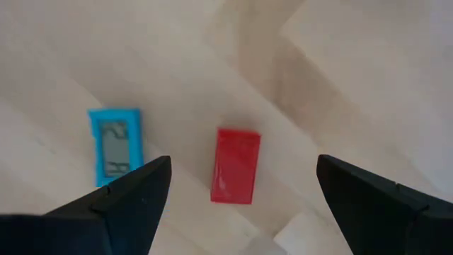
### Suppose the image is cut down the middle and the two halves trade places. Would the clock then sit in the right-hand half?
Yes.

### If the image were spun half a turn in its own plane, would the red block at (238, 142) lie to the right or left of the clock?
Left.

